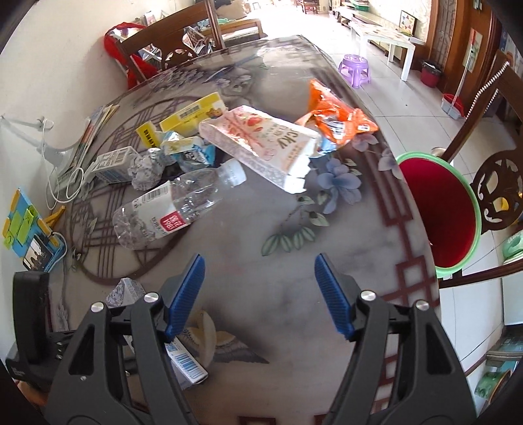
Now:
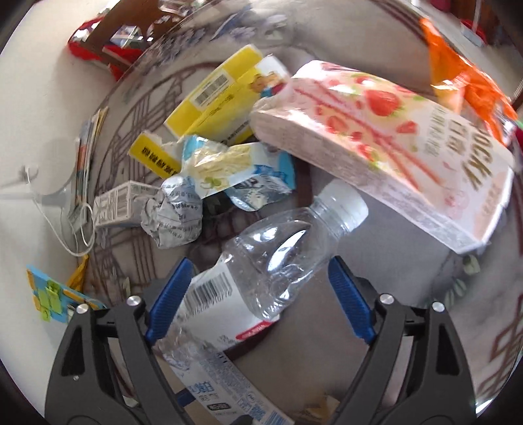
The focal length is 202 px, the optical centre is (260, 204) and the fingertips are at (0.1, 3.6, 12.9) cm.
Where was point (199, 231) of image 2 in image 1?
[158, 180]
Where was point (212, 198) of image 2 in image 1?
[170, 168]
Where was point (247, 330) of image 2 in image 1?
[168, 216]
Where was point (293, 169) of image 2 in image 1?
[215, 156]
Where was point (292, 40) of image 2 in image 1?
[245, 93]
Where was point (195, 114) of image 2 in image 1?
[177, 122]
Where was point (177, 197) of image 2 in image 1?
[154, 155]
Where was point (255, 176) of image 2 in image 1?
[192, 150]
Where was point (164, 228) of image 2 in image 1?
[141, 168]
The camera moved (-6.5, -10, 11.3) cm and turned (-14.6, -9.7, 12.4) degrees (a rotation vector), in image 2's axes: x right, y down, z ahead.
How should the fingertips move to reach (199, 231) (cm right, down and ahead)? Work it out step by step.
In image 1: (158, 180)
Lens distortion: large, but it has little effect on this depth
Corrected for the turn = (158, 180) rotated by (14.6, 9.7, -12.4) degrees = (186, 148)
Shift in y = 148 - 231 = -83 px
Pixels from centre = 148 - 204 = -56 px
Depth = (focal length * move down - pixels from centre * move ahead) / shift = (202 * (-10) - (-56) * 11.3) / (-83) = (-2020 - (-632.8)) / (-83) = -1387.2 / (-83) = 16.7 cm
Right of the camera ~ -5.2 cm
Down from the camera ~ 2.3 cm
Offset = (right, down, depth) - fingertips = (-5.2, 2.3, 16.7) - (0.1, 3.6, 12.9) = (-5.3, -1.3, 3.8) cm
Between the fingers? no
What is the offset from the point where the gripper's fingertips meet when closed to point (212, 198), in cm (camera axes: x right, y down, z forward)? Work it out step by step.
In image 1: (170, 168)
Lens distortion: small
Corrected for the turn = (170, 168) rotated by (14.6, 9.7, -12.4) degrees = (193, 133)
Shift in y = 133 - 198 = -65 px
Pixels from centre = 133 - 204 = -71 px
Depth = (focal length * move down - pixels from centre * move ahead) / shift = (202 * (-10) - (-71) * 11.3) / (-65) = (-2020 - (-802.3)) / (-65) = -1217.7 / (-65) = 18.7 cm
Right of the camera = (x - centre x) * depth / focal length = (212 - 260) * 18.7 / 202 = -4.4 cm
Down from the camera = (y - centre y) * depth / focal length = (198 - 204) * 18.7 / 202 = -0.6 cm
Offset = (right, down, depth) - fingertips = (-4.4, -0.6, 18.7) - (0.1, 3.6, 12.9) = (-4.5, -4.2, 5.8) cm
Between the fingers? no
